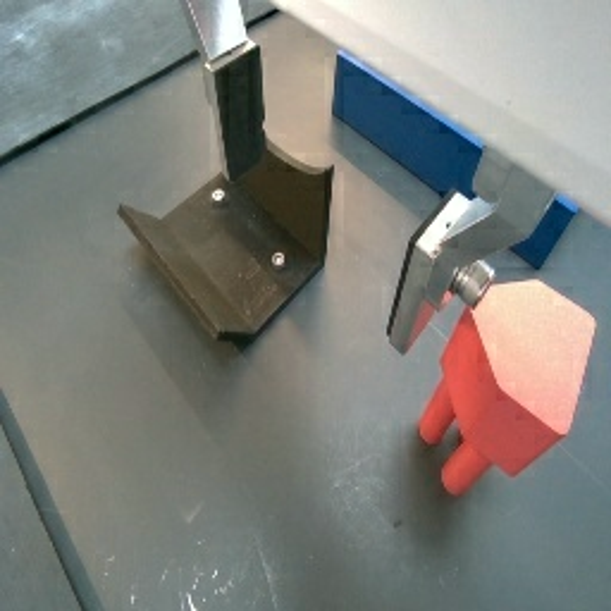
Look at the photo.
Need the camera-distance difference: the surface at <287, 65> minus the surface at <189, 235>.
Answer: approximately 13 cm
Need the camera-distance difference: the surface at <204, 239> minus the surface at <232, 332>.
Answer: approximately 6 cm
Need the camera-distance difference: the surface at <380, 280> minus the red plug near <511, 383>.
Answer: approximately 15 cm
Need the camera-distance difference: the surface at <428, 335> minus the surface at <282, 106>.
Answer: approximately -12 cm
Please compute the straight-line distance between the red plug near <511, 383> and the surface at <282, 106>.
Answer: approximately 33 cm
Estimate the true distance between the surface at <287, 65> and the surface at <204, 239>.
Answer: approximately 22 cm
